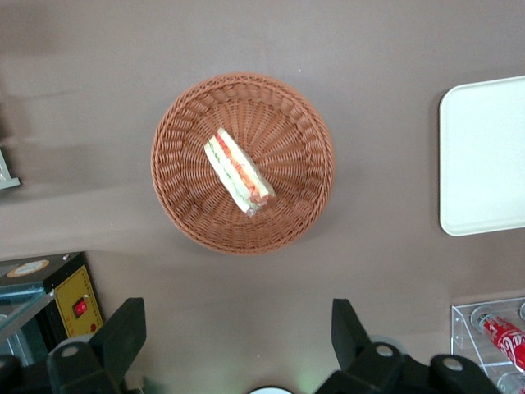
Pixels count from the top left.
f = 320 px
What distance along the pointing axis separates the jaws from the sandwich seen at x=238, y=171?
Looks like 0.321 metres.
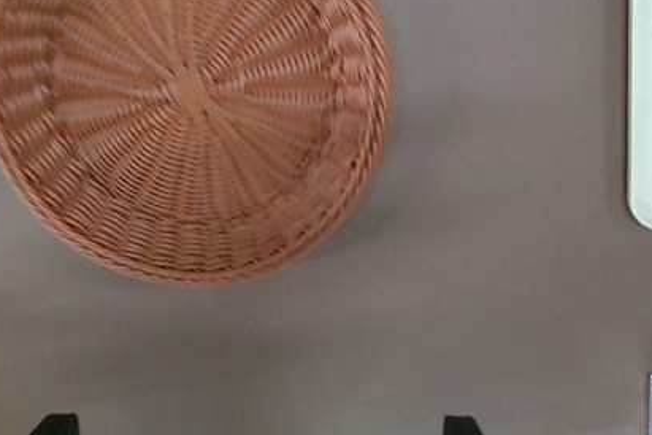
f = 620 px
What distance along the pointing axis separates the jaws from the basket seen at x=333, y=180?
Looks like 0.317 metres.
